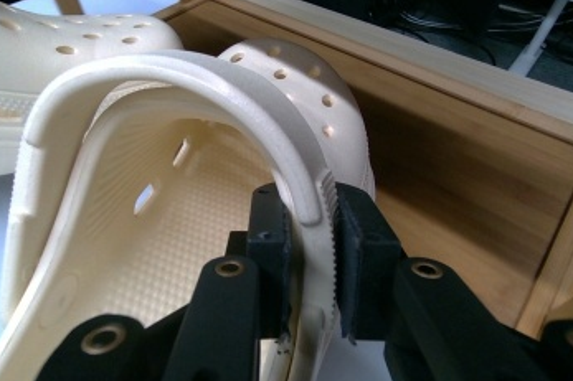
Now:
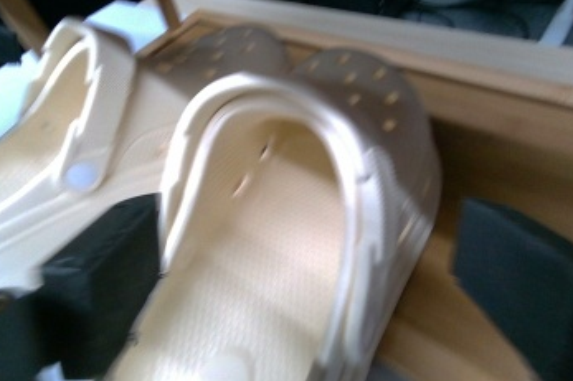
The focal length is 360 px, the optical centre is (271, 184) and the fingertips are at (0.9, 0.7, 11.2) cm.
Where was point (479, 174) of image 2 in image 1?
[444, 162]
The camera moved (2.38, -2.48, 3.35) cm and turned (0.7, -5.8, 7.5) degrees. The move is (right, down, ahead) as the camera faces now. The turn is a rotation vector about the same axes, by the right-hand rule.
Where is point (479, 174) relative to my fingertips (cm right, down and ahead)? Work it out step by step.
In image 1: (444, 162)
Lens distortion: small
Corrected for the turn = (444, 162) rotated by (-0.7, 5.8, -7.5) degrees = (487, 139)
Shift in y = 139 - 174 = -35 px
Pixels from centre = 139 - 184 = -45 px
Depth = (focal length × move down - pixels from centre × move ahead) / shift = (360 × (-2.48) - (-45) × 3.35) / (-35) = (-892.8 - (-150.75)) / (-35) = -742.05 / (-35) = 21.2 cm
Right of the camera = (x - centre x) × depth / focal length = (479 - 271) × 21.2 / 360 = 12.2 cm
Down from the camera = (y - centre y) × depth / focal length = (174 - 184) × 21.2 / 360 = -0.6 cm
From the fingertips = (right, down, depth) - fingertips = (12.2, -0.6, 21.2) - (0.9, 0.7, 11.2) = (11.3, -1.3, 10.0) cm
Would the fingertips close on that exact spot? no
